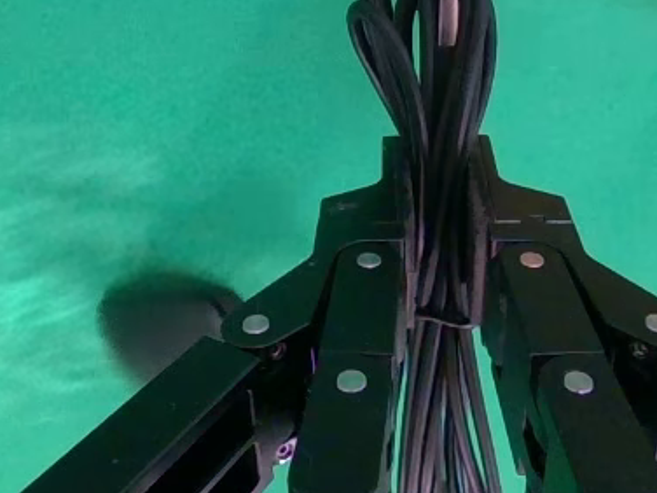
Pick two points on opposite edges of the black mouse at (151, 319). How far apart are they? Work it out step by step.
True size ≈ 5.3 cm
Edge pixels: (107, 348), (212, 282)
Size in pixels = √((212 − 107)² + (348 − 282)²) = 124 px
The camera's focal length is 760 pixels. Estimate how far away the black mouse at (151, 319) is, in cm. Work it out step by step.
Depth = focal length × true size / size in pixels = 760 × 5.3 / 124 = 32.5 cm
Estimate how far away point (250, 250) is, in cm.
34.4
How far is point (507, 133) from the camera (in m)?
0.372
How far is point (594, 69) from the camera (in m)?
0.382
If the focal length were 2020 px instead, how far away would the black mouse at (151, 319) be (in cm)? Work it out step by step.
Depth = focal length × true size / size in pixels = 2020 × 5.3 / 124 = 86.3 cm
